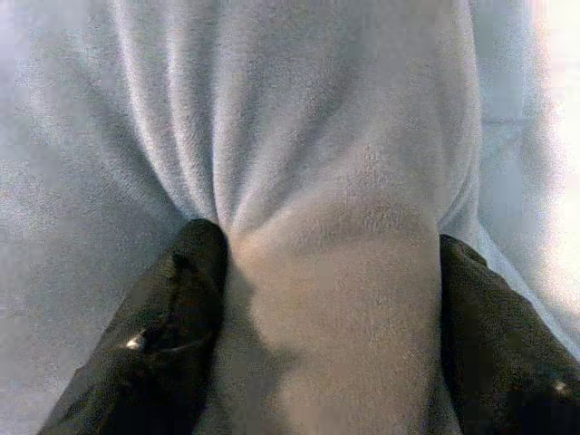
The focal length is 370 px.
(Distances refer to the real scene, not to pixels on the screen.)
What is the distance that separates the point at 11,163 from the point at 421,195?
9.5cm

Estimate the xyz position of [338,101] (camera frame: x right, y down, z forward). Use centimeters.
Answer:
(1.0, -2.3, 7.7)

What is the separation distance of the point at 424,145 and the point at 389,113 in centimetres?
1.2

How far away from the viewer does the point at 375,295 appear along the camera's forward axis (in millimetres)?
74

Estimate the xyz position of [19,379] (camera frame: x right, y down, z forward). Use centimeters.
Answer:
(-6.2, 3.7, 8.3)

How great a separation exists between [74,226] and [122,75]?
37 mm

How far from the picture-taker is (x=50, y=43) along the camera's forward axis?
0.08 m

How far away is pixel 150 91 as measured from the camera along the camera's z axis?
82 mm

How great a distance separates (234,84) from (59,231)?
5.4cm

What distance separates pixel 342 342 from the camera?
0.07 m

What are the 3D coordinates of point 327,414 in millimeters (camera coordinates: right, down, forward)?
(6, 36, 67)

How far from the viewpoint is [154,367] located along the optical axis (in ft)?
0.20

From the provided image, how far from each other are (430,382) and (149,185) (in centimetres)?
7.7

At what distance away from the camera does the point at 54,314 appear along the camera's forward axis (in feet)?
0.28

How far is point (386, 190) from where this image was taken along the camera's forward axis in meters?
0.08

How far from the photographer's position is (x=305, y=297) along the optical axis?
0.251 ft

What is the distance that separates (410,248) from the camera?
0.08 meters

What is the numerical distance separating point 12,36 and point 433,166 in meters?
0.10
